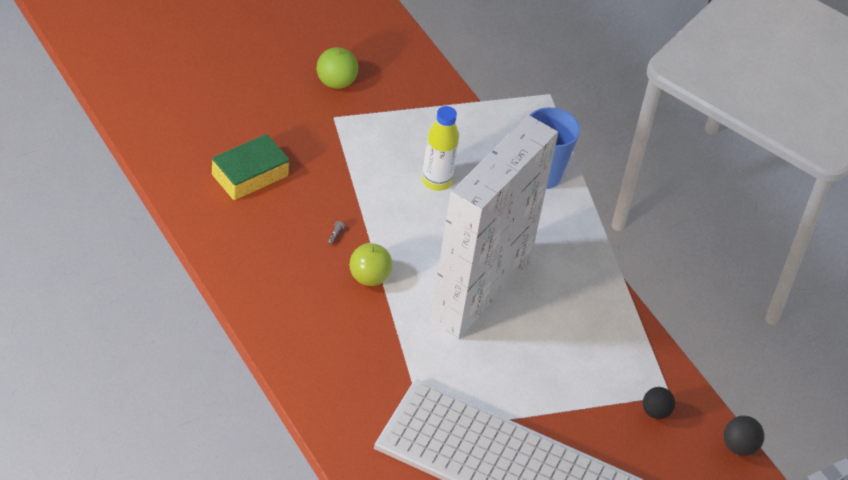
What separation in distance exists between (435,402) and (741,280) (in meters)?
1.46

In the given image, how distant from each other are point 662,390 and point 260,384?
0.57 m

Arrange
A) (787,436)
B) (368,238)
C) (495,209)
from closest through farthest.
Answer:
1. (495,209)
2. (368,238)
3. (787,436)

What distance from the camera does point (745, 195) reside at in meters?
4.15

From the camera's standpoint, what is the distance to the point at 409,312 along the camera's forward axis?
2.81m

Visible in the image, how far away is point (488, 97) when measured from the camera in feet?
14.03

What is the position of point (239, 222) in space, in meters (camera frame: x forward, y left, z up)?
(2.894, 0.277, 0.026)

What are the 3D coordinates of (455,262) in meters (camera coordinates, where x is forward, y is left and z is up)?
(2.678, -0.044, -0.031)

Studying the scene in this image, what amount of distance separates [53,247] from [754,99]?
1.42 meters

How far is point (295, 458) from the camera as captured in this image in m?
3.60

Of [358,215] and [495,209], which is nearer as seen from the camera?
[495,209]

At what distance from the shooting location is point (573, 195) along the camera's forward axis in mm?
2995

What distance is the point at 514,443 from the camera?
2.65 m

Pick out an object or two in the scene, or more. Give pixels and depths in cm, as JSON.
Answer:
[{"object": "bottle", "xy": [441, 150], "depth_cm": 290.5}]

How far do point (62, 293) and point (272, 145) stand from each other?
100.6cm

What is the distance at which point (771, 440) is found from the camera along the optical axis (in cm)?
373.0

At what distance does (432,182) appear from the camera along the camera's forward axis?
296.1 centimetres

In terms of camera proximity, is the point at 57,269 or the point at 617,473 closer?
the point at 617,473
